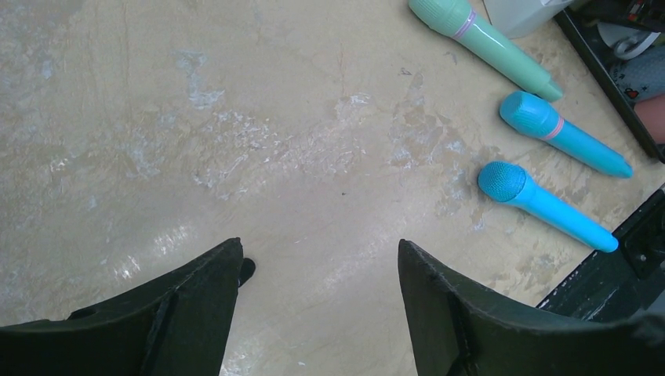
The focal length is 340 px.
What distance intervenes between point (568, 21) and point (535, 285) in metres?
0.35

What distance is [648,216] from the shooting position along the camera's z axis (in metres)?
0.50

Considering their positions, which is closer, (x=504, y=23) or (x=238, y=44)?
(x=238, y=44)

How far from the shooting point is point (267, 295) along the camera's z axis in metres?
0.33

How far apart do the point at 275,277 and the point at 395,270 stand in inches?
5.25

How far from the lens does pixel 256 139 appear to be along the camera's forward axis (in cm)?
33.4

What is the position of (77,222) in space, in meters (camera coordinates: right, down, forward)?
(-0.223, 0.027, 0.285)

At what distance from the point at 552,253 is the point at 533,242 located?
0.04 meters

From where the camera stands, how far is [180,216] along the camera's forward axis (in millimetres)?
311

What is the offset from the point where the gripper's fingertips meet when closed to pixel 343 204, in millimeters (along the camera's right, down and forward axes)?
(14, -9, 212)

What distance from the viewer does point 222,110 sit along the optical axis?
0.32 meters

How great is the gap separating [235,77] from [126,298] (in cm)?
28.5

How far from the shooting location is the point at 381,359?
1.211 feet

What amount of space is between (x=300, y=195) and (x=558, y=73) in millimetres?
401

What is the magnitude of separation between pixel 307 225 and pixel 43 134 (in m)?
0.24

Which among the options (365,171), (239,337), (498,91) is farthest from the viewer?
(498,91)

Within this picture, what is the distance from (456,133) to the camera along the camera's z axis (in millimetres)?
407

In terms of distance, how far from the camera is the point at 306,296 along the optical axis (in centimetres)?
34.5

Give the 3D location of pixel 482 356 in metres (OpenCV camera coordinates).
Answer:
(0.028, 0.033, 0.066)

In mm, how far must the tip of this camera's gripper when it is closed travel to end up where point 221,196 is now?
203

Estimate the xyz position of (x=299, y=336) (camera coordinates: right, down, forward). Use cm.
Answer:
(-3.9, 14.8, 34.2)

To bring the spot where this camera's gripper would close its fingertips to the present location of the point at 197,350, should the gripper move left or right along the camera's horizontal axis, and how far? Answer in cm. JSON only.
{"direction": "left", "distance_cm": 3.3}

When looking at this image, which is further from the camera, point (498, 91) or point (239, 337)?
point (498, 91)

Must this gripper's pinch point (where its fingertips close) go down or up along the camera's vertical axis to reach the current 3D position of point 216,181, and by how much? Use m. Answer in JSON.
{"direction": "up", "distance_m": 0.033}

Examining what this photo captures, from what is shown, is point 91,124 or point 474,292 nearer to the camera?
point 474,292

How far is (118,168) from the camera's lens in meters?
0.30

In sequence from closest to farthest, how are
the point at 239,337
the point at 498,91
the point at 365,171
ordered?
the point at 239,337
the point at 365,171
the point at 498,91
